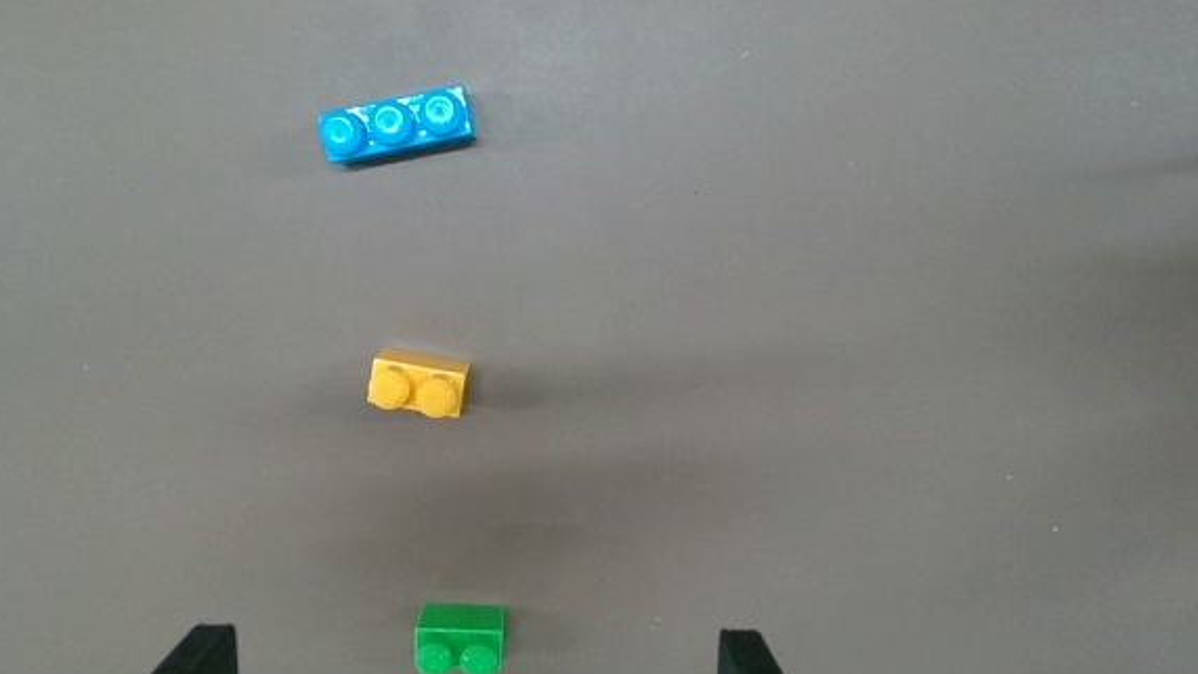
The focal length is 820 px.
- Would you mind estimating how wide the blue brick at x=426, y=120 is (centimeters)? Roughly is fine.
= 3
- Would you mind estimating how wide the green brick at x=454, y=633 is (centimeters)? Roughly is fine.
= 4
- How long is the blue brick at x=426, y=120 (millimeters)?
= 94
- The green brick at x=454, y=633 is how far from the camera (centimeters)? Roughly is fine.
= 58
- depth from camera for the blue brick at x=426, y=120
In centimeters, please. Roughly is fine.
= 50
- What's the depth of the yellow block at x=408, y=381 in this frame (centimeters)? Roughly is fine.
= 54
